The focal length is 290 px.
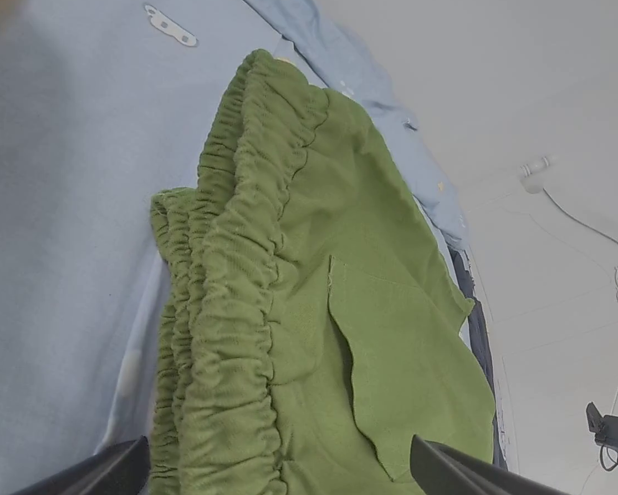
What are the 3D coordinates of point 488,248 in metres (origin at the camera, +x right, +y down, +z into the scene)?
(0.758, -0.020, 1.132)

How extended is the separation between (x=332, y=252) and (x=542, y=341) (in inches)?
41.70

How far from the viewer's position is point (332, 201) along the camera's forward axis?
0.412 ft

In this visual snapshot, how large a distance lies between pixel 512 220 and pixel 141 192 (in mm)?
1384

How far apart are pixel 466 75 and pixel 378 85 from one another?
3.870 ft

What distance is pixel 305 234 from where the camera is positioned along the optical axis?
0.390ft

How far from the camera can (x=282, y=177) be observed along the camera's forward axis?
0.09 m

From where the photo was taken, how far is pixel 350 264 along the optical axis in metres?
0.17

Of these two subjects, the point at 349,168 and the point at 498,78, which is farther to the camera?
the point at 498,78

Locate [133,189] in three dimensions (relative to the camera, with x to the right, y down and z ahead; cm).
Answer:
(-6.7, -2.5, 10.0)

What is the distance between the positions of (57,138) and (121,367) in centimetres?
8.7

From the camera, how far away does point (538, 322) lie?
84.5cm

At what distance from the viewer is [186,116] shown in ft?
0.48

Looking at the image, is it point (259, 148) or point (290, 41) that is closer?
point (259, 148)

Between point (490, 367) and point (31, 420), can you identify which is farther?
point (490, 367)

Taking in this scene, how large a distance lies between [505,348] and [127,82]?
1172 millimetres

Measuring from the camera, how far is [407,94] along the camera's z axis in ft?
4.87

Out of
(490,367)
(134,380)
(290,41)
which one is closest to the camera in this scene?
(134,380)

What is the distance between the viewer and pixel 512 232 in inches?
42.94

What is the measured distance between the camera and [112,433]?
5.7 cm

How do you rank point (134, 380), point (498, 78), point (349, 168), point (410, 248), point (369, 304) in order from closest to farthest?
1. point (134, 380)
2. point (349, 168)
3. point (369, 304)
4. point (410, 248)
5. point (498, 78)

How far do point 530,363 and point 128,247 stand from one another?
1139mm

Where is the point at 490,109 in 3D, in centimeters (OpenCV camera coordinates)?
(105.7, -83.7, 150.8)
